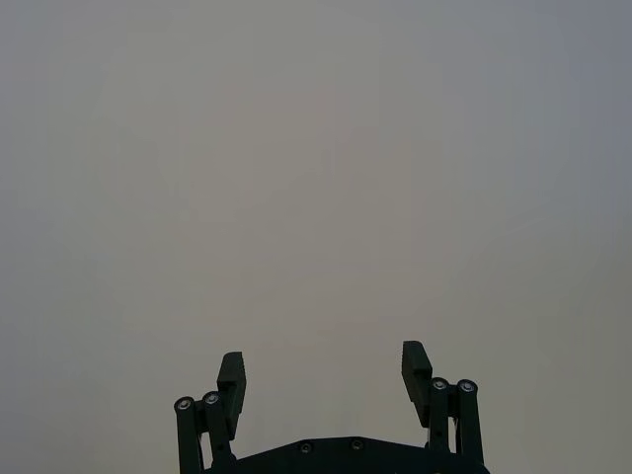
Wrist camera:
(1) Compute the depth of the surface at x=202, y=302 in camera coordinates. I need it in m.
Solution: about 0.373 metres
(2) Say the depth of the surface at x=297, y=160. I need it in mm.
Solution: about 367 millimetres
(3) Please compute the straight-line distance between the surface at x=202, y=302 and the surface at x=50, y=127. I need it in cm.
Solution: about 21.9 centimetres
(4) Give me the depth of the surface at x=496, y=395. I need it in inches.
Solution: about 15.1 inches
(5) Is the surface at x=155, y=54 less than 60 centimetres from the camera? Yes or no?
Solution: yes
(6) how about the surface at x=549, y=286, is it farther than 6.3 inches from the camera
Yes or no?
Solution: yes
